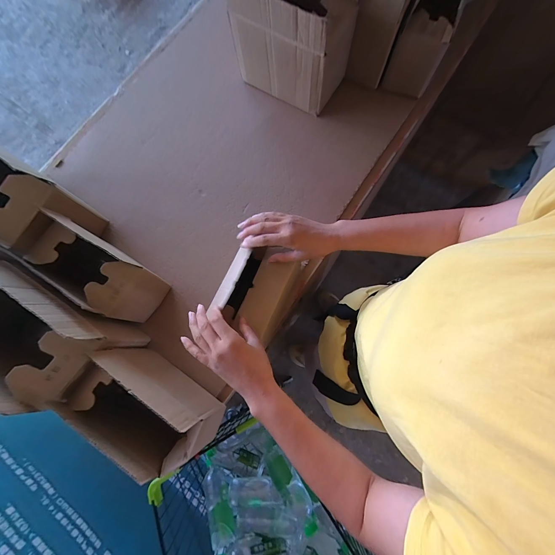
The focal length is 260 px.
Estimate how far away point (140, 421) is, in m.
0.372
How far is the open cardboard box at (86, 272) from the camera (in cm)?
48.3
